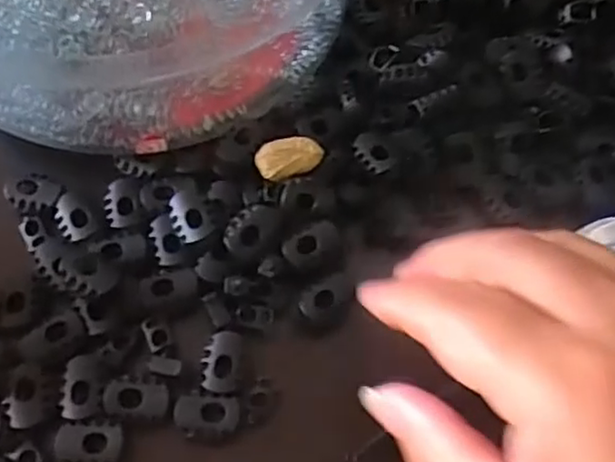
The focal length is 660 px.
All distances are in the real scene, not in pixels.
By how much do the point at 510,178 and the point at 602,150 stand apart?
4.3 centimetres

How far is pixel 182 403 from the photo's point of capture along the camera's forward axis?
0.220 meters

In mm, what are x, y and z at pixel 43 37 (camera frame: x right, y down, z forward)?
(-97, -71, 239)

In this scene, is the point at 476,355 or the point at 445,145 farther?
the point at 445,145

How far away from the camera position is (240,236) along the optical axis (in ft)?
0.775

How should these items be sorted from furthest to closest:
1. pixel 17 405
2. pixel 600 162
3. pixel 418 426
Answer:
pixel 600 162 → pixel 17 405 → pixel 418 426

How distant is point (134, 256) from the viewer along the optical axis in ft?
0.792

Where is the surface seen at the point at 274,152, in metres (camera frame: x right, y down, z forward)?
(-0.012, -0.030, 0.249)

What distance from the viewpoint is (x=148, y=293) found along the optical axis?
9.26 inches

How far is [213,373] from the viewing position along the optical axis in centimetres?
22.5

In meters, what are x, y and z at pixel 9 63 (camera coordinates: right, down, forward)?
(-0.107, -0.060, 0.234)

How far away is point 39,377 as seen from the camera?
0.221 m

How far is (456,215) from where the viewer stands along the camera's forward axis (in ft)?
0.867

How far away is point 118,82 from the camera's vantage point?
23.8cm

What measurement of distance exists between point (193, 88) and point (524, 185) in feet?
0.458

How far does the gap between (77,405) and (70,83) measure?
0.372 ft

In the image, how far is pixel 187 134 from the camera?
0.258 m

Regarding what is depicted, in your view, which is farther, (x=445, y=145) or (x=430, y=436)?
(x=445, y=145)

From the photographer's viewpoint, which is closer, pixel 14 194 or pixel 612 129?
pixel 14 194

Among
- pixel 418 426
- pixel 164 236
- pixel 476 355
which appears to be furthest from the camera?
pixel 164 236

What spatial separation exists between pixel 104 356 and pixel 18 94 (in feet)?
0.332

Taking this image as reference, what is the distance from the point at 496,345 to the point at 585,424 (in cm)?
2.5

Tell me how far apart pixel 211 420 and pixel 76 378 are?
0.048 meters
